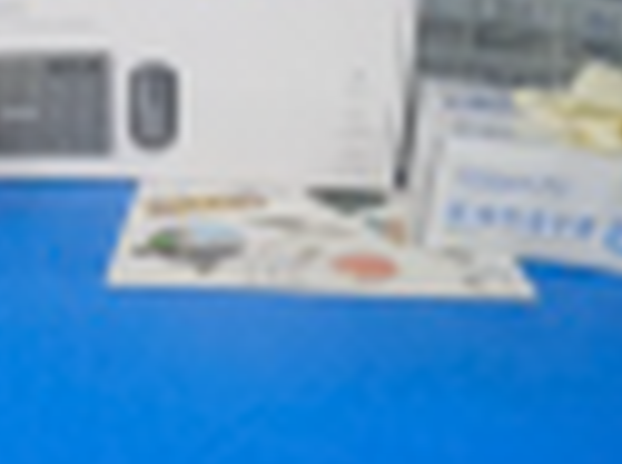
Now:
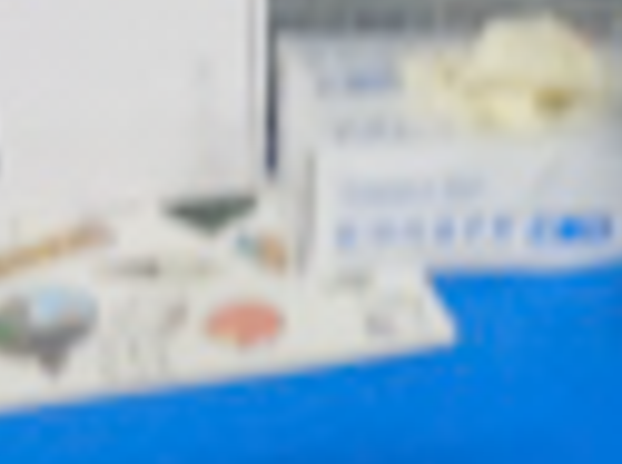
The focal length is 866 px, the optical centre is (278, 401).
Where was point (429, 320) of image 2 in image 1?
[516, 285]
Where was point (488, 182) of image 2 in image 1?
[576, 185]
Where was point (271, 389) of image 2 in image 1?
[379, 309]
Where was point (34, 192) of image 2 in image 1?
[205, 163]
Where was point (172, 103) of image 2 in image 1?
[329, 105]
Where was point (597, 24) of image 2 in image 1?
out of view
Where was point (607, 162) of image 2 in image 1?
out of view
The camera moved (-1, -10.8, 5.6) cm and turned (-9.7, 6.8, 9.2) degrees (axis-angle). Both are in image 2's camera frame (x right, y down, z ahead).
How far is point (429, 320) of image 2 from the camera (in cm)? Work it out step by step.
Same point in image 1: (516, 285)
Lens distortion: too large to triangulate
Depth by eye ≈ 35.9 cm
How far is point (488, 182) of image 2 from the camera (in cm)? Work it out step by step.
Same point in image 1: (576, 185)
Lens distortion: too large to triangulate
Depth by eye ≈ 35.3 cm
